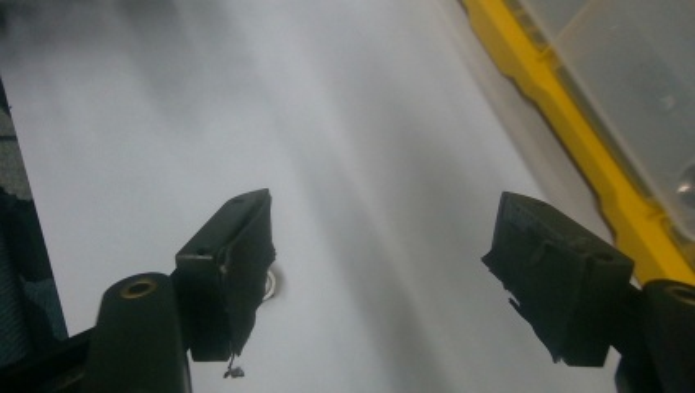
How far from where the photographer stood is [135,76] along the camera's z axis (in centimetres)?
25.3

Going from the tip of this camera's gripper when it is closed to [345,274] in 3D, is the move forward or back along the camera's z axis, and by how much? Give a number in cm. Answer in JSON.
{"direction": "forward", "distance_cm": 11.0}

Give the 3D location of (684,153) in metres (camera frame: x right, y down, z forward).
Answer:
(0.174, -0.022, 0.182)

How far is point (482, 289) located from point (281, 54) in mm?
215

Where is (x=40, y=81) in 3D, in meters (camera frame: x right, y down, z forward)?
(-0.216, -0.081, 0.250)

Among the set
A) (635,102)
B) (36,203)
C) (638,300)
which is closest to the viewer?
(638,300)

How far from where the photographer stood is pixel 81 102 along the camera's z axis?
0.809 feet

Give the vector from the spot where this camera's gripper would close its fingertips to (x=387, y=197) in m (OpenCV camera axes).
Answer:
(0.018, -0.005, 0.125)

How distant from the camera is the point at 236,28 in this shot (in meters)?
0.268

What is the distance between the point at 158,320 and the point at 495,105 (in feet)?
0.853

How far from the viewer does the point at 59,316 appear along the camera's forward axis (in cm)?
21.9

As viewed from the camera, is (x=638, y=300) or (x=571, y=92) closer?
(x=638, y=300)

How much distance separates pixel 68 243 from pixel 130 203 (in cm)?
4.3

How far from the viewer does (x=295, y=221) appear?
23.0cm

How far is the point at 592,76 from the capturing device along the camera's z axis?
0.695 feet

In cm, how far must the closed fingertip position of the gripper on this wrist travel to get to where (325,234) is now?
12.0

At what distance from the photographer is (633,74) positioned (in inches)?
7.45

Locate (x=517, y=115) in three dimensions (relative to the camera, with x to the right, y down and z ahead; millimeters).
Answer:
(124, -58, 258)

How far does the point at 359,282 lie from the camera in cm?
22.2

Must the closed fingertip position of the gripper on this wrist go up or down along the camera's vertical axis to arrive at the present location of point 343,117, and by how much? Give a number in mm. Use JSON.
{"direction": "up", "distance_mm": 62}

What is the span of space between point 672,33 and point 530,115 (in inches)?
3.96

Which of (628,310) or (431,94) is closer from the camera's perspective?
(628,310)

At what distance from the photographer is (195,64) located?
258 millimetres

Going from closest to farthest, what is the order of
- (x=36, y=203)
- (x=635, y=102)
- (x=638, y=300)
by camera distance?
(x=638, y=300)
(x=635, y=102)
(x=36, y=203)

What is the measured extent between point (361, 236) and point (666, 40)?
7.12 inches

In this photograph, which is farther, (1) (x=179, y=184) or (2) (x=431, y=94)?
(2) (x=431, y=94)

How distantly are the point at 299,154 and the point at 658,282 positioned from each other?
8.00 inches
